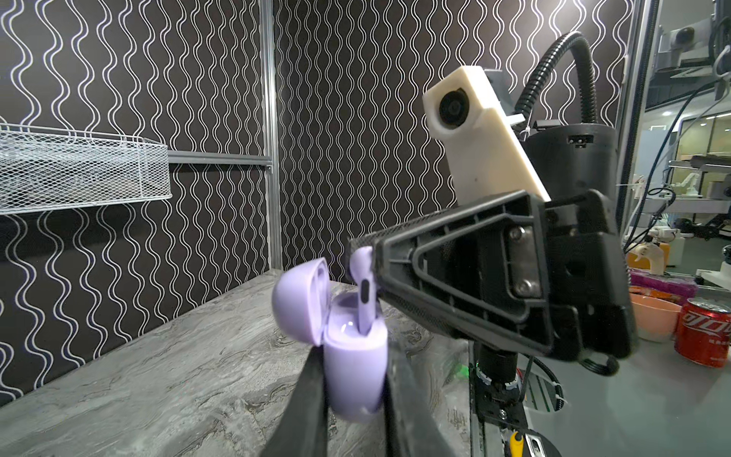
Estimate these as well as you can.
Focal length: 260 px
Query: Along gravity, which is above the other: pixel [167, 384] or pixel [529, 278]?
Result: Pixel [529, 278] is higher.
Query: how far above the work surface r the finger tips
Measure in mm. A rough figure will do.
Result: The tips are 302 mm up.
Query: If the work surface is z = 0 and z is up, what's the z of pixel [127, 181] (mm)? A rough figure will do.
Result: Its height is 338 mm.
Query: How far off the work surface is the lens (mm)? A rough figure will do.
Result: The camera is at 368 mm.
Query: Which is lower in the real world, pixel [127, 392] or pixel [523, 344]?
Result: Pixel [127, 392] is lower.
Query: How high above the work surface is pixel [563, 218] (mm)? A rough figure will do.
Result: Its height is 347 mm.
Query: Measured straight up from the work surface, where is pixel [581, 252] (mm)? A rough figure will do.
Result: It's 336 mm up.
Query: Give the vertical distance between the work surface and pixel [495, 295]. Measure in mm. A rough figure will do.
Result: It's 317 mm up.
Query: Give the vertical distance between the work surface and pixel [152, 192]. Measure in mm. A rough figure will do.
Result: Its height is 315 mm.
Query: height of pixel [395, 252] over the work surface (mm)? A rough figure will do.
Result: It's 340 mm up.
